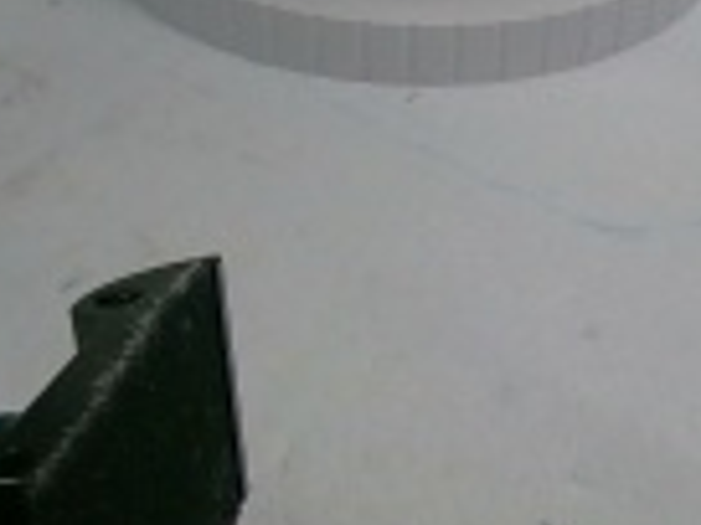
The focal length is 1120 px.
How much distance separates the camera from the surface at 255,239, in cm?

about 21.8cm

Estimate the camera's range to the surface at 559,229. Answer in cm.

about 21.8cm

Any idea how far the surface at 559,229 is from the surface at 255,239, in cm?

about 5.8cm

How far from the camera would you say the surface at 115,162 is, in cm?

about 23.5cm

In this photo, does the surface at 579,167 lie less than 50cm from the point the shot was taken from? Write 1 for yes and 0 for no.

1

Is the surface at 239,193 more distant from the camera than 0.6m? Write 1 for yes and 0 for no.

0

